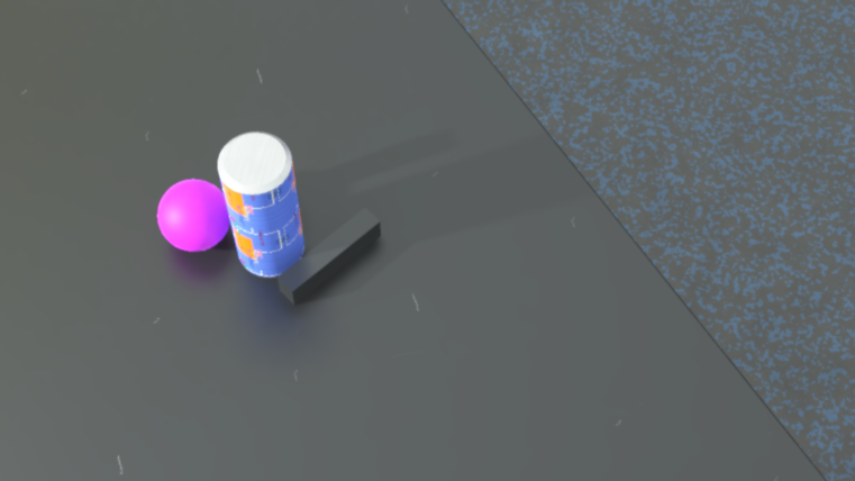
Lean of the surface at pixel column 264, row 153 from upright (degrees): 90
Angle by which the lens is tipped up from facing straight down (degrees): 29
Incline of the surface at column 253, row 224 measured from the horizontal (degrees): 90
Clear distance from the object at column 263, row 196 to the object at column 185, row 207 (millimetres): 7
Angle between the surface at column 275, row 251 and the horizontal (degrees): 90
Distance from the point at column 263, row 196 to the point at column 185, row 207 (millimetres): 104
